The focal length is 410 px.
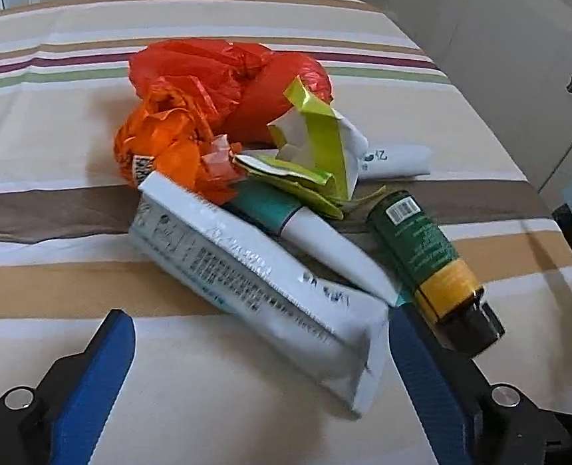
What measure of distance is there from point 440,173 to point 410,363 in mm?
129

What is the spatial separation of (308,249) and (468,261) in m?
0.076

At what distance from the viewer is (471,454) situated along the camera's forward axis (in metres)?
0.066

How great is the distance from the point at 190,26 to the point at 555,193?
0.567 metres

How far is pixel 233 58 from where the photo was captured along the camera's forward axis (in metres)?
0.172

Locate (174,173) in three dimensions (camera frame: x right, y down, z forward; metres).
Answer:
(-0.039, -0.020, 0.137)

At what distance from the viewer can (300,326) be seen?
0.397ft

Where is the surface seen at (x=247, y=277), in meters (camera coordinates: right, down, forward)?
(-0.011, 0.013, 0.119)

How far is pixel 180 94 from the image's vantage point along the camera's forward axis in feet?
0.508

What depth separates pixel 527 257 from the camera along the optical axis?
0.580 ft

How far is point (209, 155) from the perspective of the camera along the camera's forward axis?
14.4cm

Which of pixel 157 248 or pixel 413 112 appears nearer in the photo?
pixel 157 248

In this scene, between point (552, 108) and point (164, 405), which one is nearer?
point (164, 405)

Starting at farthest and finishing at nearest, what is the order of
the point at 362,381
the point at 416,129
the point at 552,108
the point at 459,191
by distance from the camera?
the point at 552,108 > the point at 416,129 > the point at 459,191 > the point at 362,381

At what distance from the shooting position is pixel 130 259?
145 millimetres

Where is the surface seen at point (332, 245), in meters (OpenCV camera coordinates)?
(0.017, 0.005, 0.150)

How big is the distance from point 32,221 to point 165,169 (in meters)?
0.066

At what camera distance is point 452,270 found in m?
0.139

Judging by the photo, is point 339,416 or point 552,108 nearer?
point 339,416

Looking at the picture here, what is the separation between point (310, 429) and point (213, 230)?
7.0 centimetres

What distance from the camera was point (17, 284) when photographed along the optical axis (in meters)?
0.129

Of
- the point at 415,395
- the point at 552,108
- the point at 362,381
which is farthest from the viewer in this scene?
the point at 552,108
